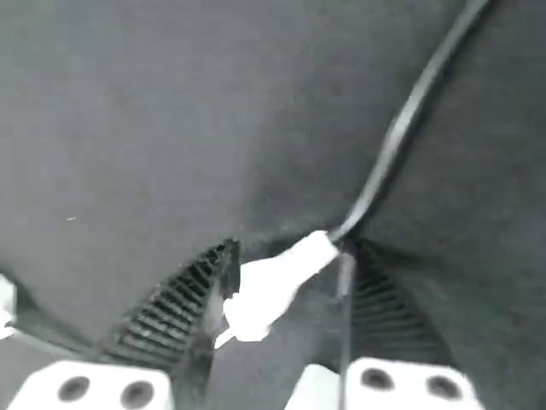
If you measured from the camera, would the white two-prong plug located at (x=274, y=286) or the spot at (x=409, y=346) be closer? The spot at (x=409, y=346).
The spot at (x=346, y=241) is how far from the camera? Approximately 11.4 cm.
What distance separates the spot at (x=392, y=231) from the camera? Approximately 11.0 cm.
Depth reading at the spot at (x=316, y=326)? Approximately 12.7 cm.
